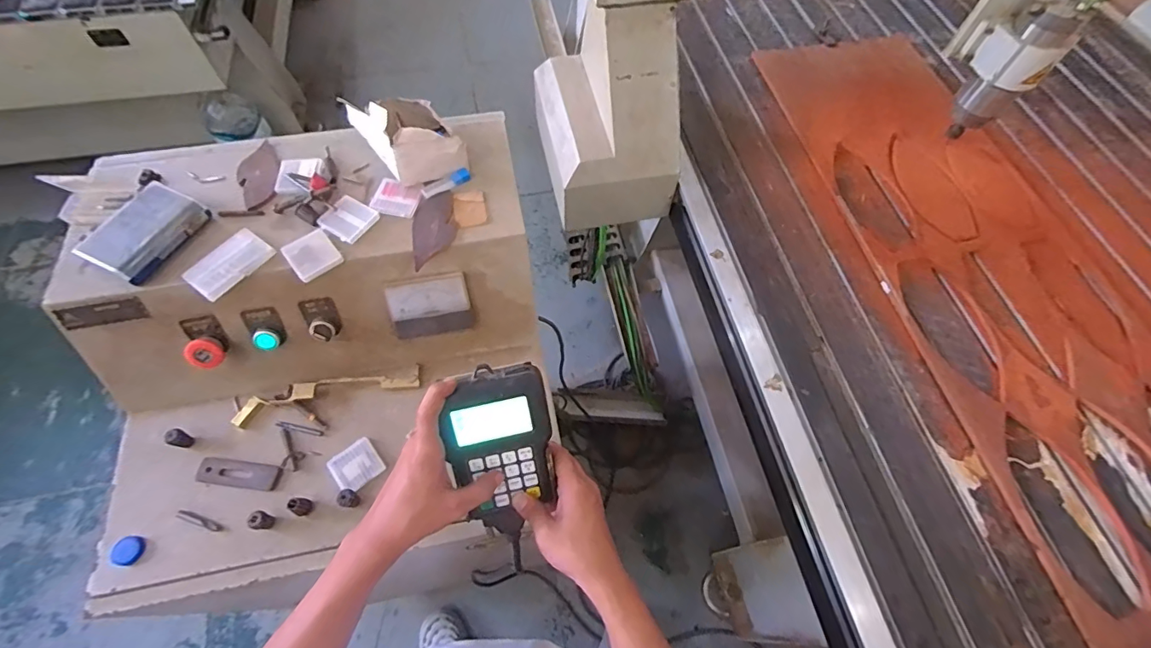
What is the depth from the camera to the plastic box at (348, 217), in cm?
61.0
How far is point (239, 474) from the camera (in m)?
0.61
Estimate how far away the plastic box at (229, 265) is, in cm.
58.0
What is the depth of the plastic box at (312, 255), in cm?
58.9
